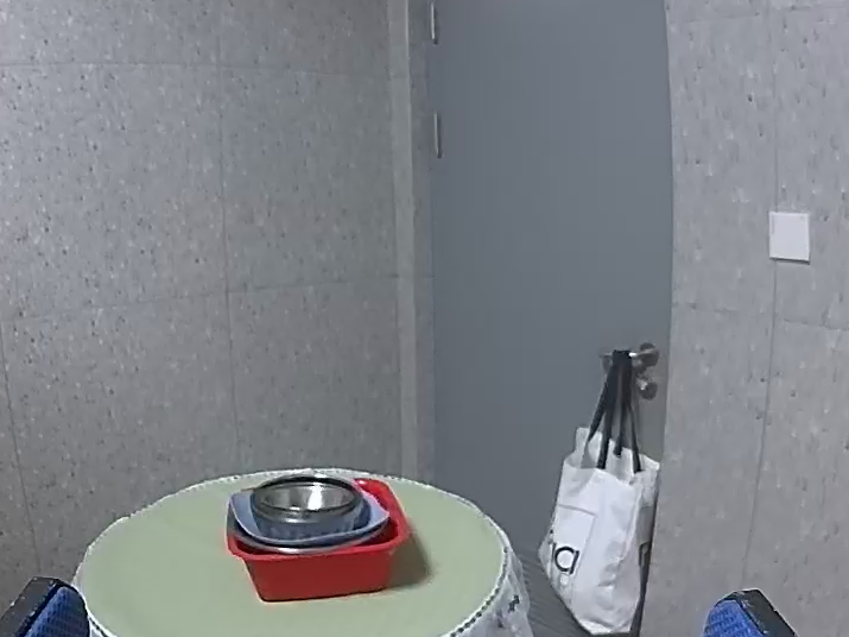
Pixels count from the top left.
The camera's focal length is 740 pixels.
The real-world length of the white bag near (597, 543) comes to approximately thirty-nine centimetres.
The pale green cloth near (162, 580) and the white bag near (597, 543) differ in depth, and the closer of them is the pale green cloth.
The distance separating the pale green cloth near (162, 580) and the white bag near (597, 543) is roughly ninety-four centimetres.
